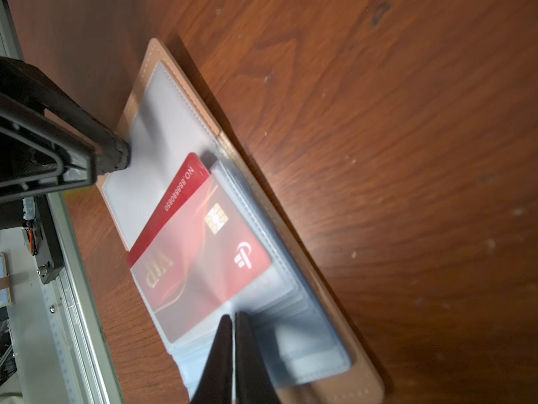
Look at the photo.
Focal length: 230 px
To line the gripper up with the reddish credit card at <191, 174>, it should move 2.2 centimetres to the left and 5.2 centimetres up.
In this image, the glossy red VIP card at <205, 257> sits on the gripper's left.
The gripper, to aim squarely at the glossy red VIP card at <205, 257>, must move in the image up.
